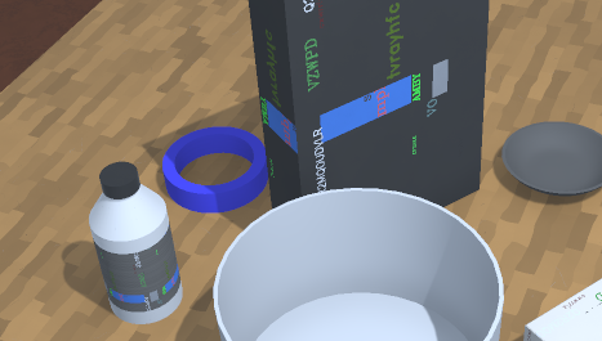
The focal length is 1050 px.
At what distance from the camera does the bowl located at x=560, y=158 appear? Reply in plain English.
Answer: The depth of the bowl located at x=560, y=158 is 994 mm.
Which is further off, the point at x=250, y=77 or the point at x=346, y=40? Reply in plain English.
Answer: Looking at the point at x=250, y=77 and the point at x=346, y=40, the one further back is the point at x=250, y=77.
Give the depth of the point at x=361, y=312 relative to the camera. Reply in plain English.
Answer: From the lens, the point at x=361, y=312 is about 865 mm away.
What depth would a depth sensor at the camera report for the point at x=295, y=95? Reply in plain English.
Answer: The point at x=295, y=95 has a depth from the camera of 782 mm.
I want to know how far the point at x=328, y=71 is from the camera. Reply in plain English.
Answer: The point at x=328, y=71 sits 787 mm from the camera.
